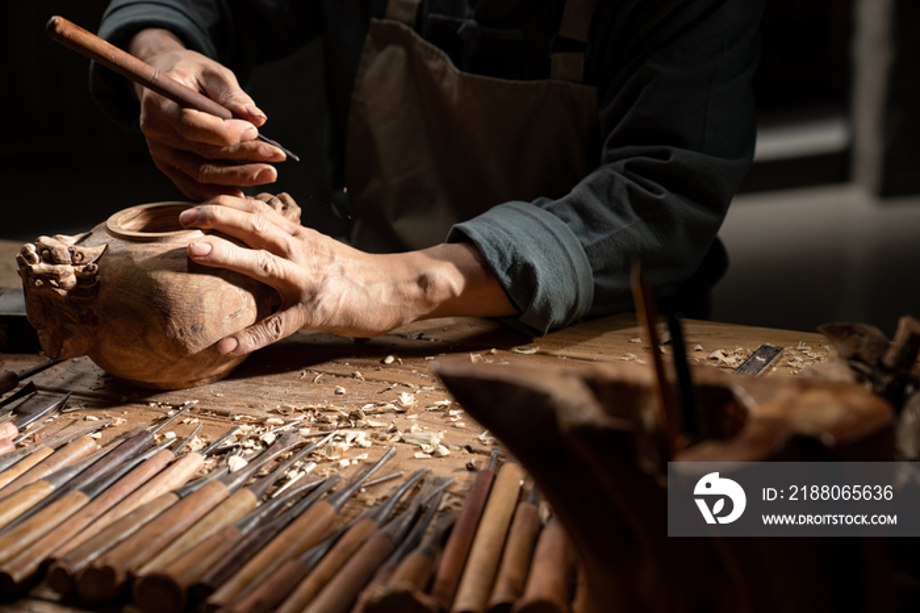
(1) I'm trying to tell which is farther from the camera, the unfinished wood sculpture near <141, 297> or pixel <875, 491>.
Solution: unfinished wood sculpture near <141, 297>
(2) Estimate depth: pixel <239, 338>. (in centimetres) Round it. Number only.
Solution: 71
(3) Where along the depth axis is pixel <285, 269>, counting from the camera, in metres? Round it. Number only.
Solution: 0.72
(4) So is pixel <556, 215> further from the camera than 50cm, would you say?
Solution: Yes.
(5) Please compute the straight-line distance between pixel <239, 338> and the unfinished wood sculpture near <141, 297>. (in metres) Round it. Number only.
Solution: 0.08
